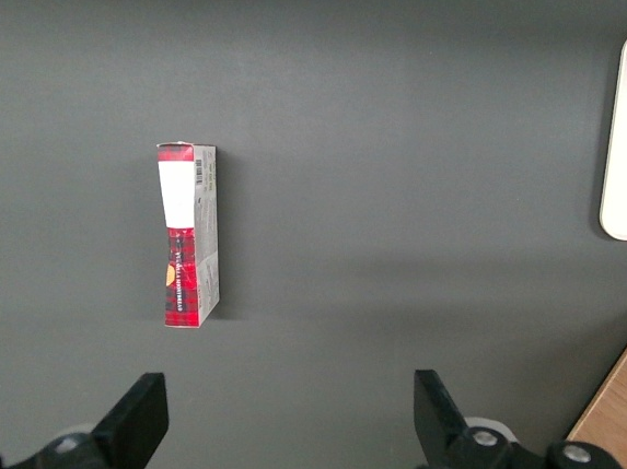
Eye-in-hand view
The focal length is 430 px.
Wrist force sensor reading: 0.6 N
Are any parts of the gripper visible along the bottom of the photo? Yes, two gripper fingers can be seen along the bottom edge.
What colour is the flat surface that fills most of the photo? The surface is grey.
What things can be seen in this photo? A red and white box, part of a white object at the right edge, part of a brown wood-look object at the lower right, and two black gripper fingers are on or above a grey surface.
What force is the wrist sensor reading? The wrist force sensor reads 0.6 N.
Can you tell how far point column 291, row 47 is from the camera? Reply in plain English. 505 mm or so.
Camera-to-point column 47, row 440 range? Reply in plain English. Close to 654 mm.
Could you estimate how far the carton near column 188, row 234 is from the camera? Reply in plain English. 448 mm.
